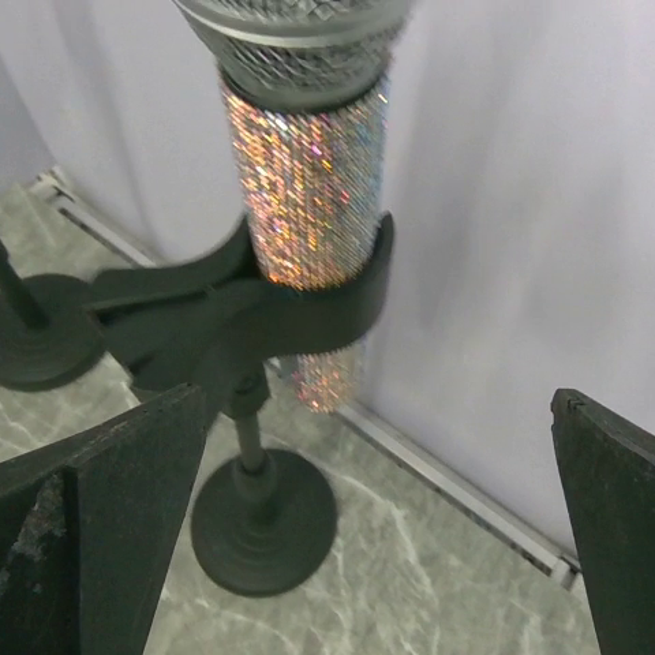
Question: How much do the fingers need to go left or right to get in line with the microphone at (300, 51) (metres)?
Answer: left: 0.012

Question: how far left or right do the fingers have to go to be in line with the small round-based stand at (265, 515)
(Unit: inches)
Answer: left: 3.7

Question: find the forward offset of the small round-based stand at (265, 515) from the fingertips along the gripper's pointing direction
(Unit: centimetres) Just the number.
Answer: 9.4

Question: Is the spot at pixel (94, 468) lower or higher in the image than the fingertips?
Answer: lower

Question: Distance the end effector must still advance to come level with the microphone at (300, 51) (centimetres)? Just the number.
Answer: 2.3

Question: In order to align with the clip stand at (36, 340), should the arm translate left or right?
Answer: left

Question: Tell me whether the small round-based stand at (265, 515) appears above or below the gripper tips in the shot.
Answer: below

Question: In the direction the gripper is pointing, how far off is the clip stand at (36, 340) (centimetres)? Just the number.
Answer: 22.1

